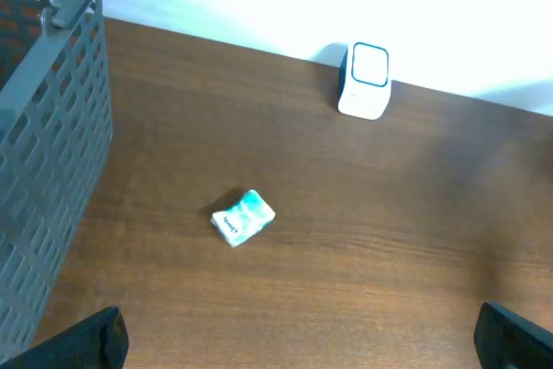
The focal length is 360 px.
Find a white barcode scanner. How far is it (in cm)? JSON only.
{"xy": [364, 77], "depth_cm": 65.5}
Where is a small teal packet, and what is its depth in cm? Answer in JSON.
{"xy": [243, 220], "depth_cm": 48.5}
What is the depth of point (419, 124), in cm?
73.1
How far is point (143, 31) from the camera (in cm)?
66.4
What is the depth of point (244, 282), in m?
0.475
